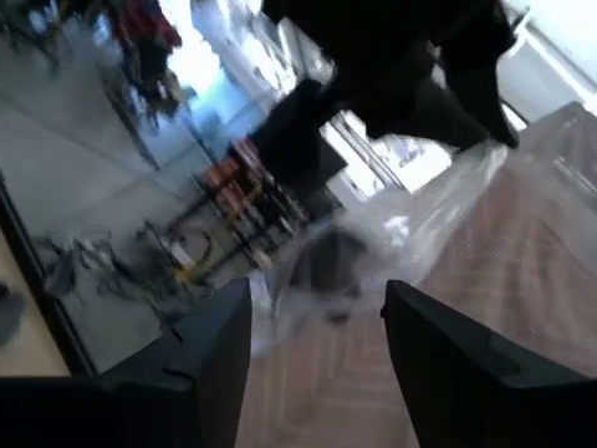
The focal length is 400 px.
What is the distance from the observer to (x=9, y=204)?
0.505 metres

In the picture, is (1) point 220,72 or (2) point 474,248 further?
(1) point 220,72

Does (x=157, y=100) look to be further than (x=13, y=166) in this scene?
Yes

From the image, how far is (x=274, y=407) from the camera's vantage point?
970 millimetres

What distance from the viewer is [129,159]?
12.826 ft

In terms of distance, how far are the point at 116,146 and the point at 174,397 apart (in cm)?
423.6

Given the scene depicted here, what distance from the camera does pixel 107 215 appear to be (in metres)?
2.651

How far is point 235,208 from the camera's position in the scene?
2.866 metres

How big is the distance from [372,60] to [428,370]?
13.6 centimetres

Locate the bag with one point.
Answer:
[408,224]

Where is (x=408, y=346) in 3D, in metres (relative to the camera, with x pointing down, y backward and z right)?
(0.026, -0.088, 0.023)

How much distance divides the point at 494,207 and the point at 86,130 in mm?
3414

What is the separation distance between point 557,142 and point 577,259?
12.12 inches

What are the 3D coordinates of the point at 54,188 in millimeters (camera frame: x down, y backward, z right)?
(-208, -2268, -1430)

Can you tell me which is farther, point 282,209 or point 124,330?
point 282,209

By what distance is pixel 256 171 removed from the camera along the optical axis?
9.171ft

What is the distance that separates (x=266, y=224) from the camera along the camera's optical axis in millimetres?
2982

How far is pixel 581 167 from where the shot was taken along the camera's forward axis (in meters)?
1.059
